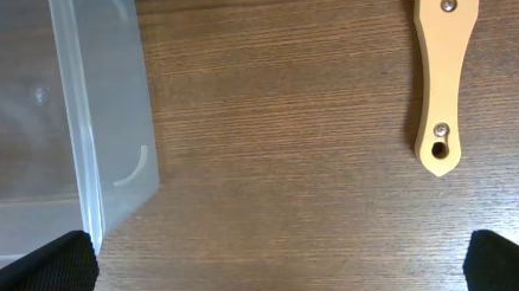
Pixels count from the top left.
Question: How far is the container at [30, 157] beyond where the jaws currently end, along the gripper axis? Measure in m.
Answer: Looks like 0.180 m.

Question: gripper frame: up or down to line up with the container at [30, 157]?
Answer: You'd move down.

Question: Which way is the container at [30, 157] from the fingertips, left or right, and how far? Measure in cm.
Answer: It's 19.1 cm to the left.

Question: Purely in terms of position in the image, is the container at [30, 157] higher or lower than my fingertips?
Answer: In the image, the container at [30, 157] appears higher than the fingertips.

